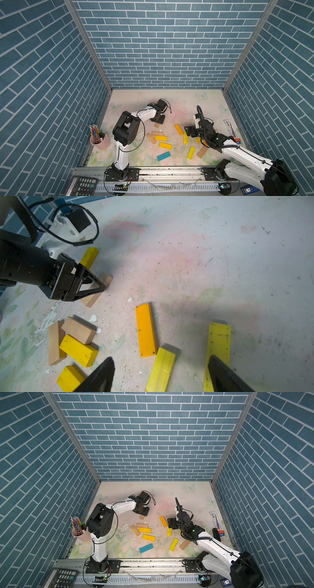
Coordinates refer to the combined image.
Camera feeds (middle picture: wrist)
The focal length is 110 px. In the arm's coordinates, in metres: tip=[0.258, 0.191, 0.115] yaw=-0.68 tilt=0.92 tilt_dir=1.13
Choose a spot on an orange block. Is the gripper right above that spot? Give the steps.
Orange block: at (145, 330)
Going straight down, the gripper lands at: (175, 356)
Offset right in the image ≈ -0.051 m
Offset up in the image ≈ 0.038 m
Image right, in the arm's axes = (cos(yaw), sin(yaw)) = (cos(-0.68), sin(-0.68)) = (0.778, -0.629)
Image up, in the arm's axes = (-sin(yaw), cos(yaw)) = (0.629, 0.778)
Move = offset right · image right + offset up · image up = -0.051 · (0.778, -0.629) + 0.038 · (0.629, 0.778) = (-0.016, 0.062) m
Goal = tip + move = (0.258, 0.191) + (-0.016, 0.062) = (0.242, 0.253) m
Distance to move = √((-0.016)² + 0.062²) = 0.064 m
Lined up (within 0.02 m)? 0.064 ≥ 0.02, so no
